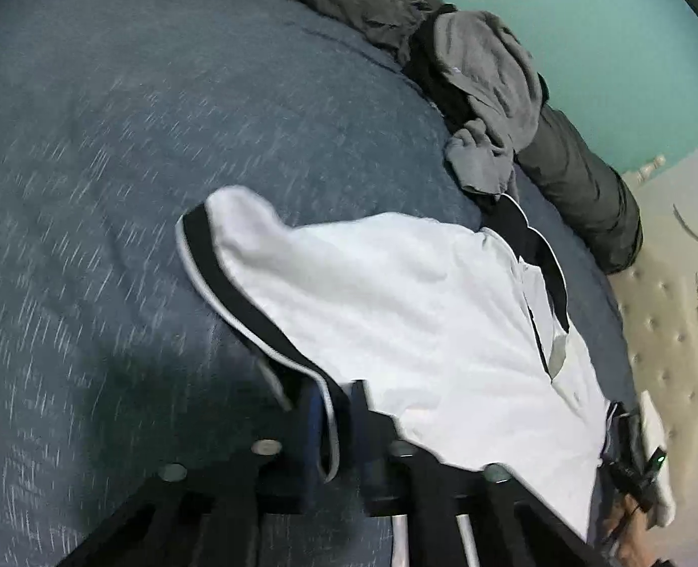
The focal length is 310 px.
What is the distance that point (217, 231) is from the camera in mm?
139

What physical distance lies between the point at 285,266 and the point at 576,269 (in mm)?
804

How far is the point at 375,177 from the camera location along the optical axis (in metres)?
0.253

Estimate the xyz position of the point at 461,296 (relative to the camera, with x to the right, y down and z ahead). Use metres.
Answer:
(0.091, 0.009, 0.239)

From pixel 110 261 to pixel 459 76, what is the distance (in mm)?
620

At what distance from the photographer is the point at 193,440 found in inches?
3.98

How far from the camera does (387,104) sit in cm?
35.7

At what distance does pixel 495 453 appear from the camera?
196mm

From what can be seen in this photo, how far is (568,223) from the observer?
79.5 centimetres

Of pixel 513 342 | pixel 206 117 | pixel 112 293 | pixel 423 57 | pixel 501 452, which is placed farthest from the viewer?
pixel 423 57

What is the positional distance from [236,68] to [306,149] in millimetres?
119

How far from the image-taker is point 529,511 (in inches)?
1.89

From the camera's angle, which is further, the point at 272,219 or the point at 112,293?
the point at 272,219

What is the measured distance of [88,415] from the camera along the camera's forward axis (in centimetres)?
7.9

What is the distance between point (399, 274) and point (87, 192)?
191 millimetres

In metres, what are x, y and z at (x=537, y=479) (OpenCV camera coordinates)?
(0.195, 0.192, 0.222)

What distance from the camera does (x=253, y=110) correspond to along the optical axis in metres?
0.205

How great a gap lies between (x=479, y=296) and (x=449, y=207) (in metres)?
0.118

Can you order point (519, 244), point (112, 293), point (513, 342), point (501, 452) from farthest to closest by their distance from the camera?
1. point (519, 244)
2. point (513, 342)
3. point (501, 452)
4. point (112, 293)

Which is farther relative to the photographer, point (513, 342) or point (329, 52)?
point (329, 52)

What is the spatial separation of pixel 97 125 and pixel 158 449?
0.188m

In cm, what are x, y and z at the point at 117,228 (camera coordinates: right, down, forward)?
(-10.9, -2.8, 11.6)

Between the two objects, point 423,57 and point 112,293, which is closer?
point 112,293
